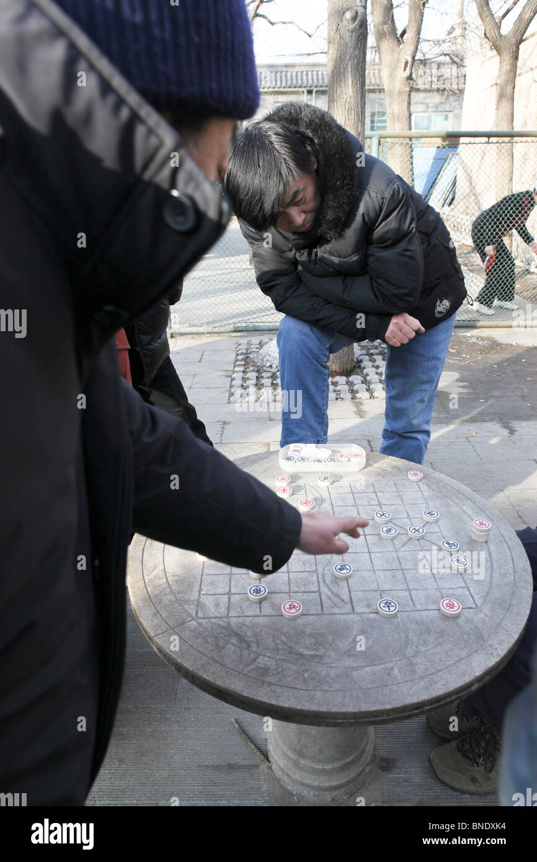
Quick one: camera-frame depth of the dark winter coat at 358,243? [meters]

1.774 m.

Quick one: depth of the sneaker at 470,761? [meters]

1.396 m.

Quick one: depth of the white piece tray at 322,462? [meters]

1.607 m.

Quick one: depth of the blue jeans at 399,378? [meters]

2.060 m.

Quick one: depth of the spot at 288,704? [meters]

1.066 m.

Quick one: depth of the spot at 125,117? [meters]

0.681 m.

